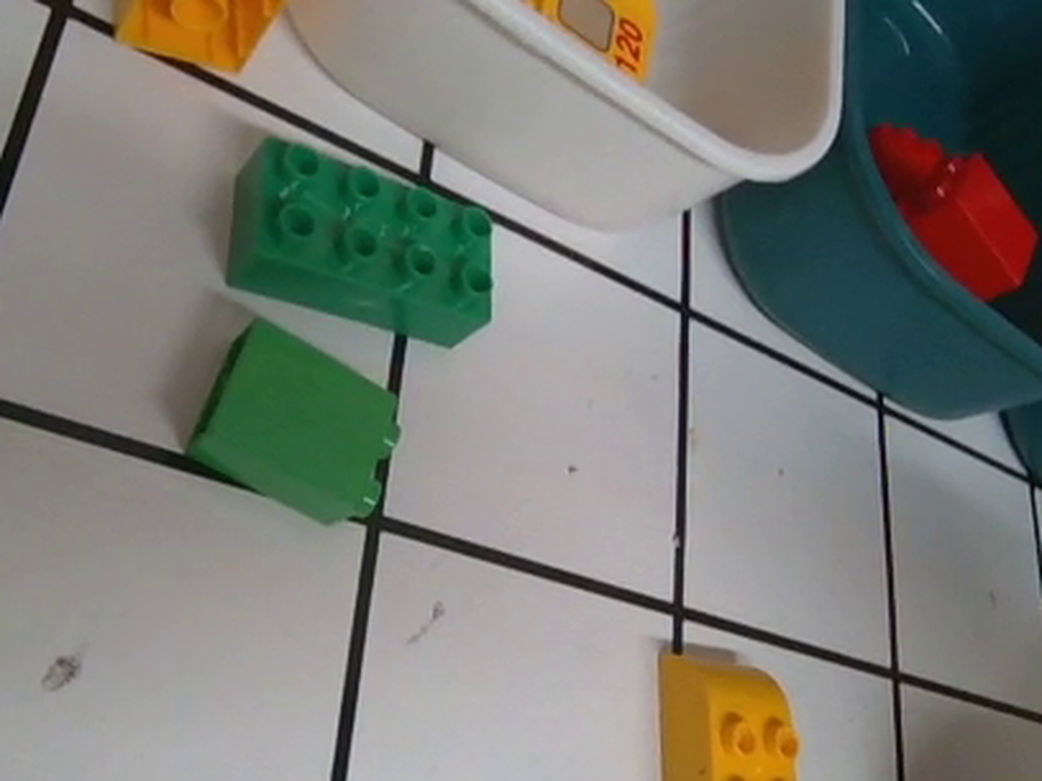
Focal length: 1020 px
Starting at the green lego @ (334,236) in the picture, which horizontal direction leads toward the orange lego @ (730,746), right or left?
right
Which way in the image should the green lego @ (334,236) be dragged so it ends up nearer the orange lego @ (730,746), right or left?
right
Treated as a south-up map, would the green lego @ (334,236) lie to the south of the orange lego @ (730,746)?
yes
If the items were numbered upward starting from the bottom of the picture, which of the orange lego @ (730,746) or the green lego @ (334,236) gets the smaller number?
the orange lego
